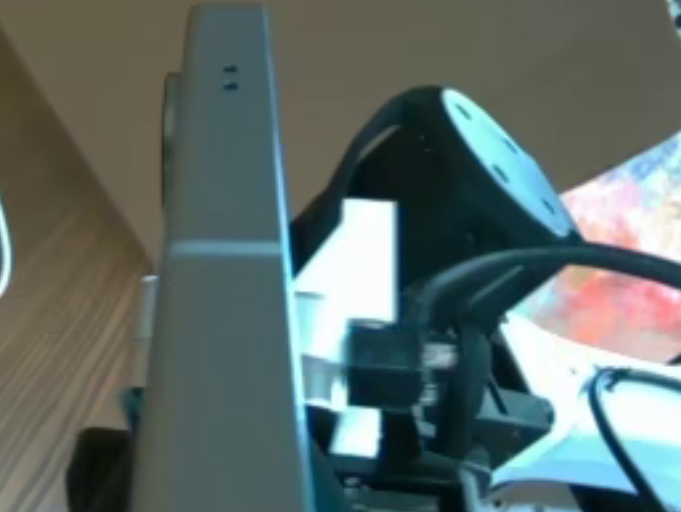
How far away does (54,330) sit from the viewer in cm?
77.0

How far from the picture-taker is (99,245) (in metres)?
0.930

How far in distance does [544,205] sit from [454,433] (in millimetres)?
77

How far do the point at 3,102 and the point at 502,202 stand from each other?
0.760m

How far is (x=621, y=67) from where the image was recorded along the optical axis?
3.207 ft

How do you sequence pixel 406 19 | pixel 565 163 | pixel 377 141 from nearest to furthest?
1. pixel 377 141
2. pixel 406 19
3. pixel 565 163

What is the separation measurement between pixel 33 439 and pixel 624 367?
1.505 feet

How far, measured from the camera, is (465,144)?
245 mm

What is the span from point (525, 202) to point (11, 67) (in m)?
0.826

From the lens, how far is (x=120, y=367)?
2.807 feet

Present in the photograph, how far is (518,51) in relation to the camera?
3.167 ft

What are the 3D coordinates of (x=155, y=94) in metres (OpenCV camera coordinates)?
(-0.219, -0.190, 0.981)

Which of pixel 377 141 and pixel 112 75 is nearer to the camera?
pixel 377 141

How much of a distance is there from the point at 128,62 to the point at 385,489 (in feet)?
2.740

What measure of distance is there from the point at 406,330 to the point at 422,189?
0.087 meters

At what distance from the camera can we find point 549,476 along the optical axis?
40.2 cm

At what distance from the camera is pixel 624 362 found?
16.36 inches

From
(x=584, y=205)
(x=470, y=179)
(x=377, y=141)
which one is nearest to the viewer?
(x=470, y=179)

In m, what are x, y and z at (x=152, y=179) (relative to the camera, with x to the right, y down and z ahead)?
(-0.229, -0.093, 1.019)

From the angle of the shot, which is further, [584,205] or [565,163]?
[584,205]

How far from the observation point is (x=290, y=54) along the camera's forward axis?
3.160 feet

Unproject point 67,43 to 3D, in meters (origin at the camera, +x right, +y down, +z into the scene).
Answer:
(-0.320, -0.248, 0.958)
